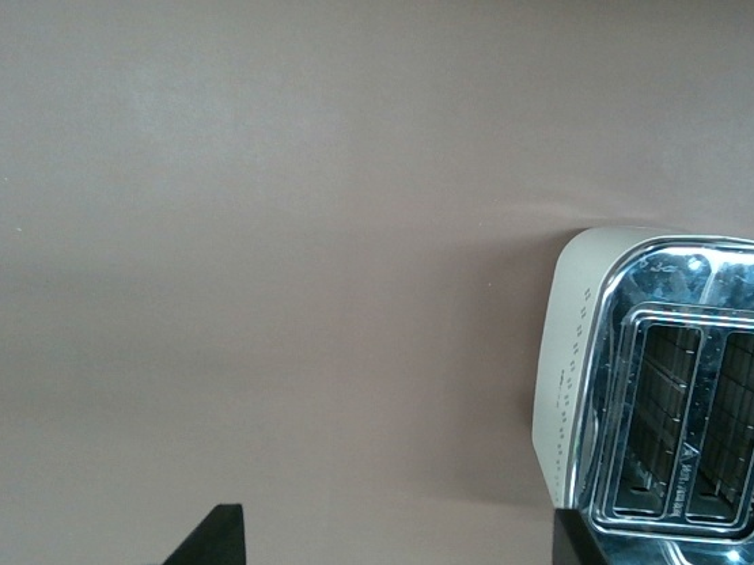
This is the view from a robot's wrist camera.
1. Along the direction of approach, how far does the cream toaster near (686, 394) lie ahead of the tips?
roughly 189 millimeters
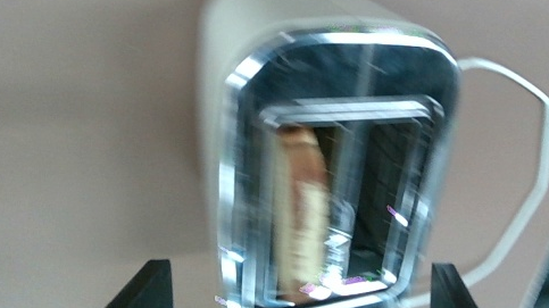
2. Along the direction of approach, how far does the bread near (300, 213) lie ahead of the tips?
roughly 85 millimeters
